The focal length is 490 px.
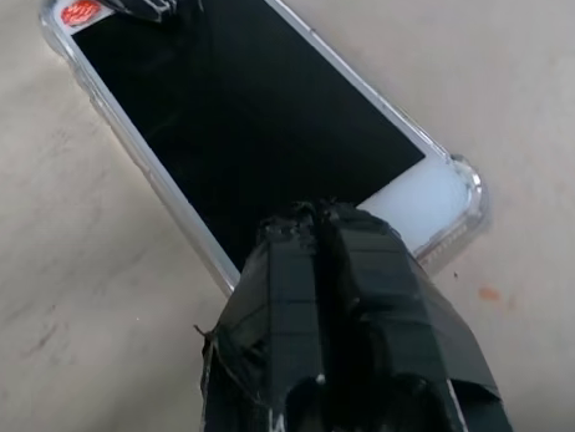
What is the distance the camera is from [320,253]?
0.08 m

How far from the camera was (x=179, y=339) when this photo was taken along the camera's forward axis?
0.09 m

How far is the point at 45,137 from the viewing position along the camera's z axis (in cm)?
11.2

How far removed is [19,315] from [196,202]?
1.64 inches

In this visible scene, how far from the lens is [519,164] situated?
0.10 m

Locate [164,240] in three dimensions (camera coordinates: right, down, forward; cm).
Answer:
(-2.5, 0.5, 10.1)

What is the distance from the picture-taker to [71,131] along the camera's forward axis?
0.11 m

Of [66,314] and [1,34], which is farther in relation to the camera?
[1,34]

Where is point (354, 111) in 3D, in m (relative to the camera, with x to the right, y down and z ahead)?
(0.015, -0.024, 0.111)

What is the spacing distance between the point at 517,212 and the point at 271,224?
5.2cm

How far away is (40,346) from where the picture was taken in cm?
9.3

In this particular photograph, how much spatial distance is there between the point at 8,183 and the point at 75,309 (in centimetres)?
3.6

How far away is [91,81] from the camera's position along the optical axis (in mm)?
116

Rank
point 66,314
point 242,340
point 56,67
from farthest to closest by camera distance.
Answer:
point 56,67
point 66,314
point 242,340

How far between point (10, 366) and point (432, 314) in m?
0.08

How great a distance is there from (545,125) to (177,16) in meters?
0.09

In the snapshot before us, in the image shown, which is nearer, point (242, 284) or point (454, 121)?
point (242, 284)

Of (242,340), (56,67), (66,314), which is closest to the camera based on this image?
(242,340)

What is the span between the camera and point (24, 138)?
112mm

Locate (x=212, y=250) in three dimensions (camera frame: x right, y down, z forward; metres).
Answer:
(-0.015, 0.007, 0.099)

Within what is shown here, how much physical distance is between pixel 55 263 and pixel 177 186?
0.03 metres

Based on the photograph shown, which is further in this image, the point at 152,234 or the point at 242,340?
the point at 152,234

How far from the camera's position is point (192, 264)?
98 millimetres
